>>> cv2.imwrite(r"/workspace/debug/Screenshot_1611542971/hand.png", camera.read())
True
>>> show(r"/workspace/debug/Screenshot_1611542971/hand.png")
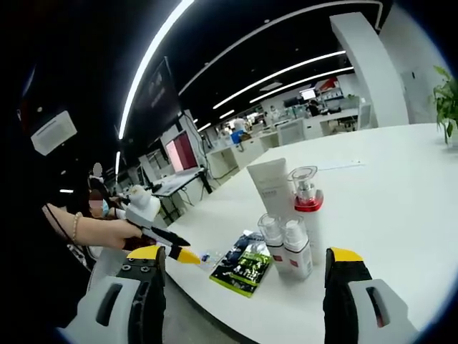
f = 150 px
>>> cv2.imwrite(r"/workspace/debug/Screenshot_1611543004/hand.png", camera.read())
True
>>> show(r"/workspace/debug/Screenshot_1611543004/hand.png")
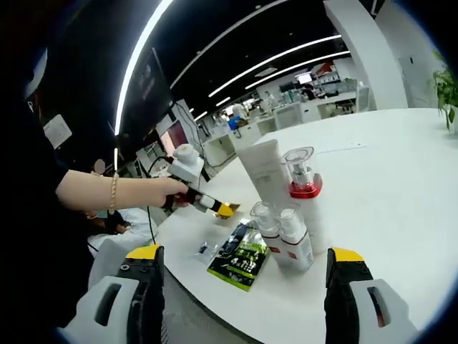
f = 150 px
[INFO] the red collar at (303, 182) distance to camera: 6.4 inches
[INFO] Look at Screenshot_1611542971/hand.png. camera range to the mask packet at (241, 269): 10.4 inches
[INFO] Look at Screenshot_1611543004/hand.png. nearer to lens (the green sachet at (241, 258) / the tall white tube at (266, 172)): The tall white tube
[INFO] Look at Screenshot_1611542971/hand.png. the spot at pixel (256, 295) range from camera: 7.7 inches
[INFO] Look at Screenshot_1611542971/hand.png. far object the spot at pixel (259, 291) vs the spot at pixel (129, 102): The spot at pixel (129, 102)
